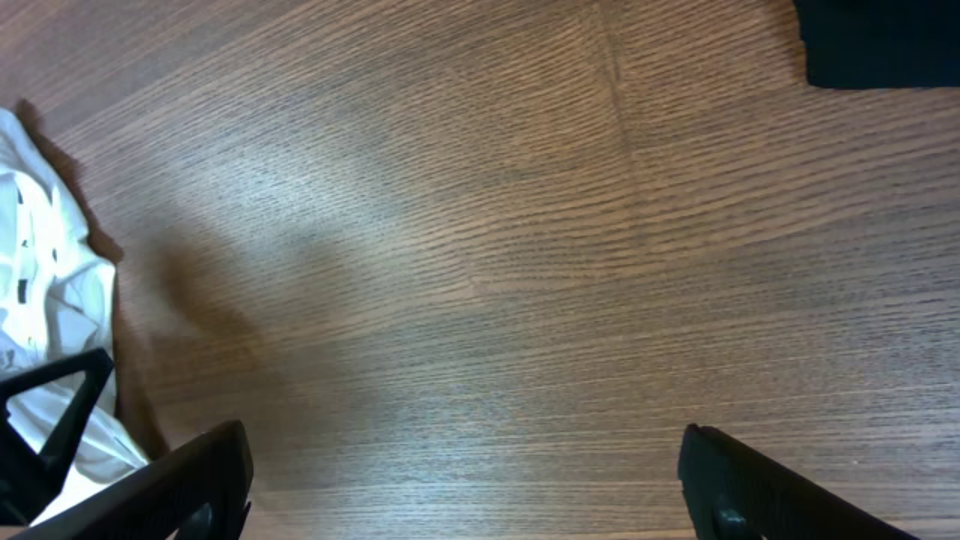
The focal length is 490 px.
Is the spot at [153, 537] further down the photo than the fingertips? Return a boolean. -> True.
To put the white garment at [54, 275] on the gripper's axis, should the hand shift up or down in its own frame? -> Go down.
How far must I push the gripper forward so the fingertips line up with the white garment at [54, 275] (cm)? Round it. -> Around 20 centimetres forward.
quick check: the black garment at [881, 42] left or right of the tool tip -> Should be right.
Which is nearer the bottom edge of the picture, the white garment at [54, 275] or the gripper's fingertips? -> The gripper's fingertips are nearer the bottom of the picture than the white garment at [54, 275].
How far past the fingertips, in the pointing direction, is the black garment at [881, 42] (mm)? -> That'd be 97 millimetres.
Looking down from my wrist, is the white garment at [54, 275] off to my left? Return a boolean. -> True
